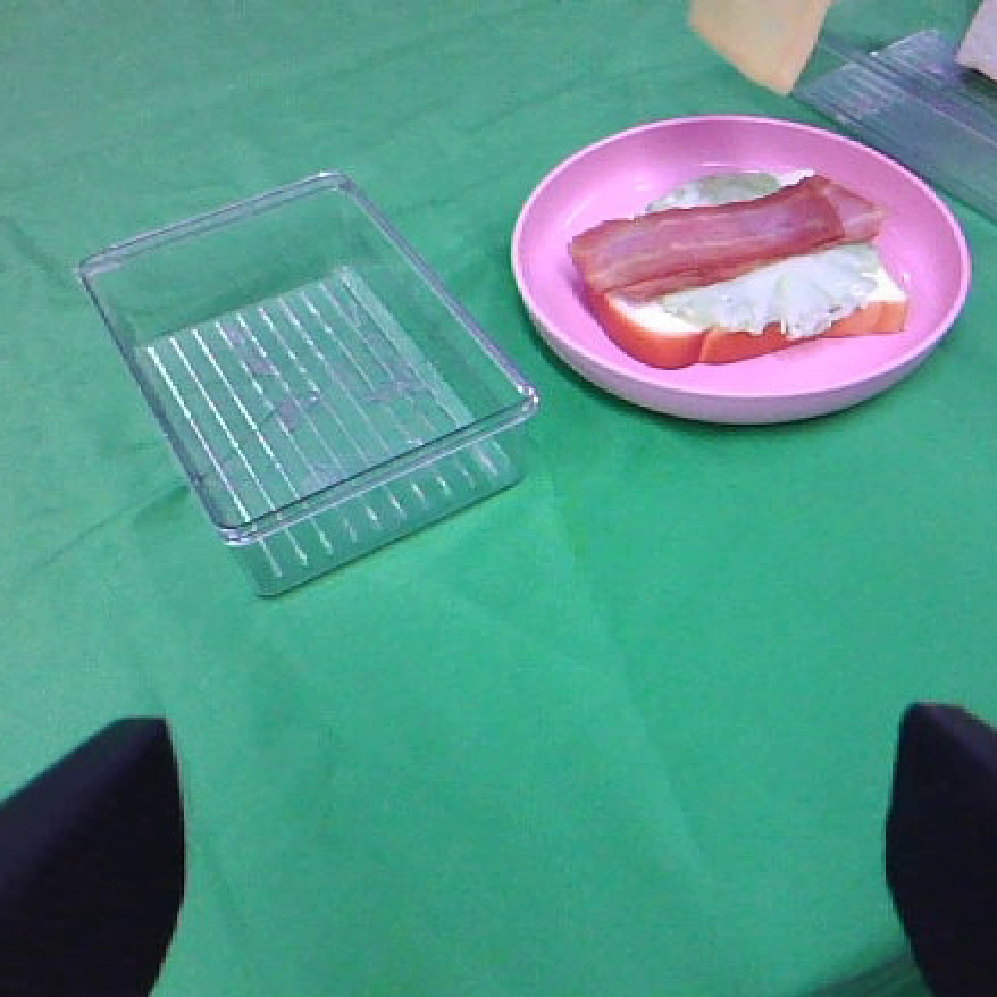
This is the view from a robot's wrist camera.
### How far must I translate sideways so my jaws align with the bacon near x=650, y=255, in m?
Right: 0.061 m.

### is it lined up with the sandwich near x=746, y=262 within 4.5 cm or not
Nope.

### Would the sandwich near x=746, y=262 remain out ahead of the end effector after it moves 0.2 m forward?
Yep.

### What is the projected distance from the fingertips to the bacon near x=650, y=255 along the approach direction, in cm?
42.0 cm.

